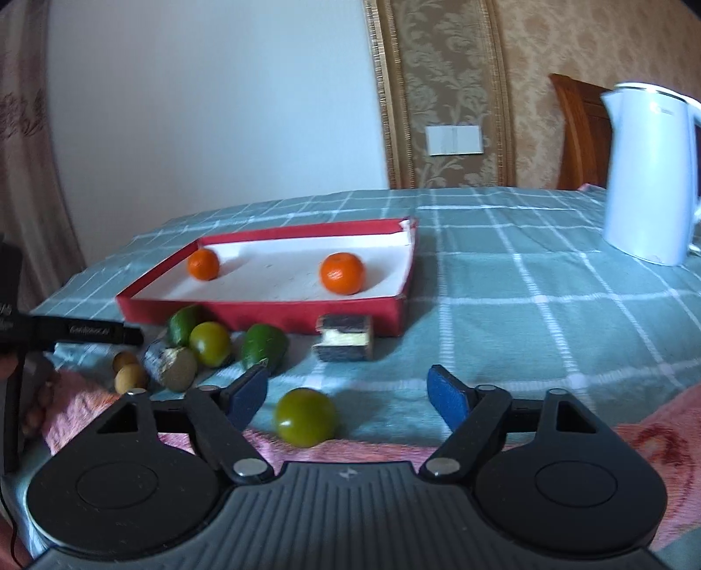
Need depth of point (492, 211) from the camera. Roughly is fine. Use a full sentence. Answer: In camera coordinates, point (492, 211) has a depth of 0.50 metres.
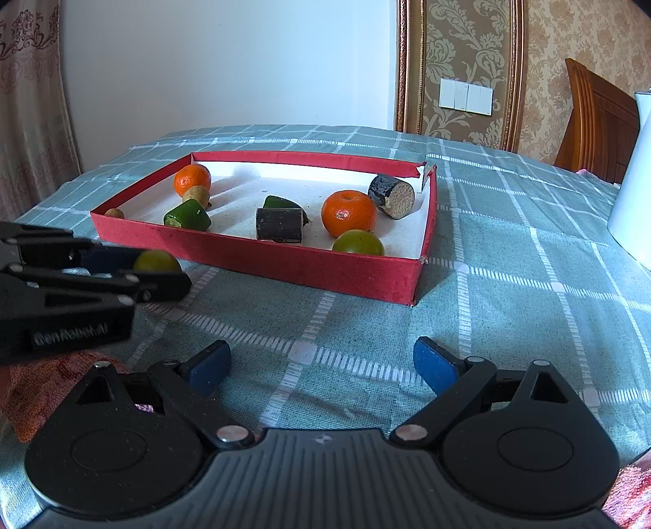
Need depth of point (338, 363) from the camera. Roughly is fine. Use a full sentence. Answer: In camera coordinates, point (338, 363) has a depth of 0.15 metres.
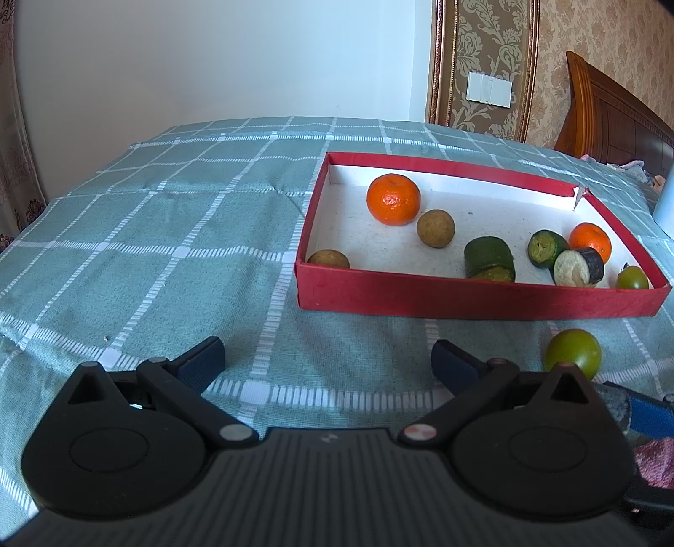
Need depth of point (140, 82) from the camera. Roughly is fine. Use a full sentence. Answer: In camera coordinates, point (140, 82) has a depth of 0.64 metres.
